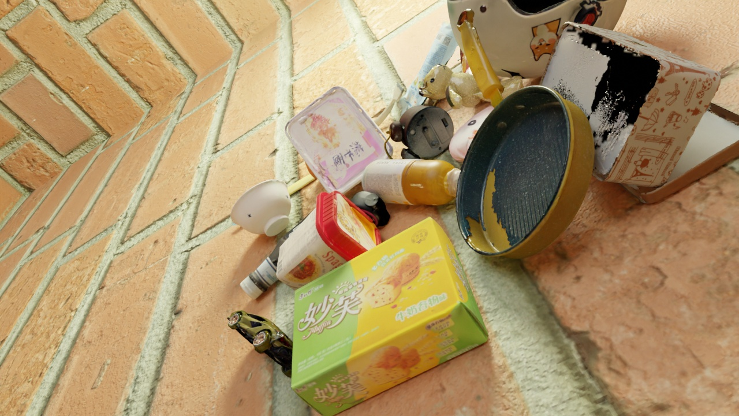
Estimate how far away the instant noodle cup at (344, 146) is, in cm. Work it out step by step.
Endpoints: (302, 110), (360, 182)
Real size ~ 16.5 cm
Size in the image = sqrt((360 - 302)**2 + (182 - 110)**2) = 92 px
Focal length ~ 530 px
Distance = focal length * real size / size in the image = 530 * 16.5 / 92 = 95.1 cm
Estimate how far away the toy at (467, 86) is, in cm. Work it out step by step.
Endpoints: (419, 82), (508, 96)
Real size ~ 13.8 cm
Size in the image = sqrt((508 - 419)**2 + (96 - 82)**2) = 90 px
Distance = focal length * real size / size in the image = 530 * 13.8 / 90 = 81.3 cm
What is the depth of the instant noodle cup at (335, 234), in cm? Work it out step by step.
Endpoints: (277, 277), (376, 222)
Real size ~ 15.9 cm
Size in the image = sqrt((376 - 277)**2 + (277 - 222)**2) = 113 px
Distance = focal length * real size / size in the image = 530 * 15.9 / 113 = 74.6 cm
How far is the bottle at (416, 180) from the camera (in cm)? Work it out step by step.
Endpoints: (361, 180), (457, 183)
Real size ~ 14.0 cm
Size in the image = sqrt((457 - 361)**2 + (183 - 180)**2) = 96 px
Distance = focal length * real size / size in the image = 530 * 14.0 / 96 = 77.3 cm
